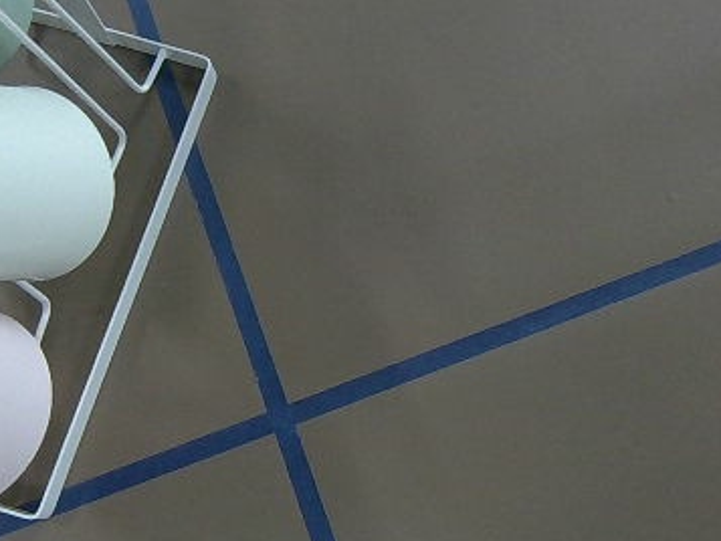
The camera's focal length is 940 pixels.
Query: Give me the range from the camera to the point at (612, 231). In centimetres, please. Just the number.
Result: 43.5
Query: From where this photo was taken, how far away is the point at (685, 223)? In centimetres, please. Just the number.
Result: 43.4
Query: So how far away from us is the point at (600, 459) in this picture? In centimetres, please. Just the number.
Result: 41.0
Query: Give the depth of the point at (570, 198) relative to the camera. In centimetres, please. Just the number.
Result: 44.1
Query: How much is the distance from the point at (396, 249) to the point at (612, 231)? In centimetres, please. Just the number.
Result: 10.2
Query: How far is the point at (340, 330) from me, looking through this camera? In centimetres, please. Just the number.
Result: 43.3
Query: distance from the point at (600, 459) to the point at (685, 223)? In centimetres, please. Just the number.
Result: 11.8
